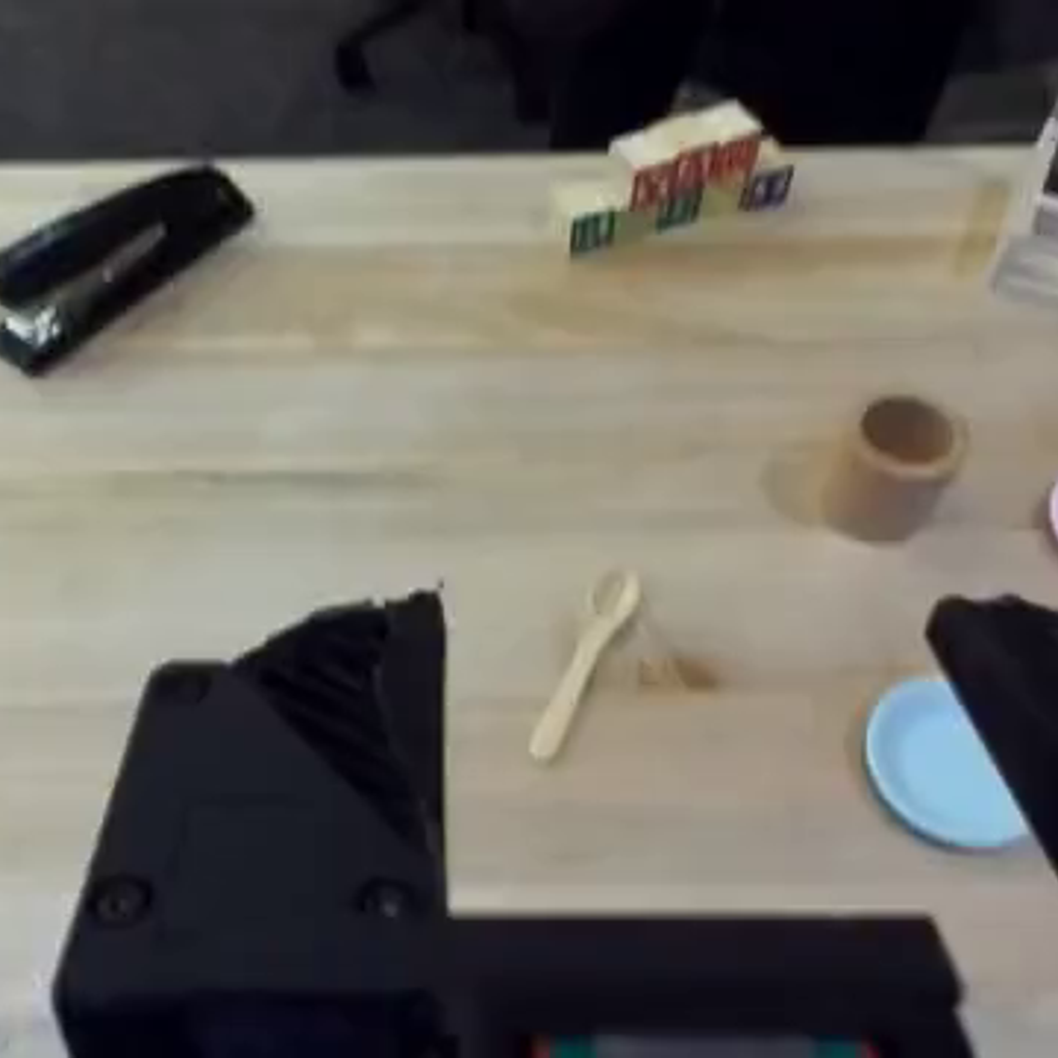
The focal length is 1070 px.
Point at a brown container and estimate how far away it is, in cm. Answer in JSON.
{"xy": [903, 445], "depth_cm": 53.7}
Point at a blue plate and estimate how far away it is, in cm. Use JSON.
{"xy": [936, 777], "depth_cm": 47.3}
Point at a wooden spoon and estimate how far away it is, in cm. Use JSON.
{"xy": [615, 592], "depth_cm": 53.2}
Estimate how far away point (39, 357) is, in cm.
61.3
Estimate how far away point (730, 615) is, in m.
0.52
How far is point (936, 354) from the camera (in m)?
0.62
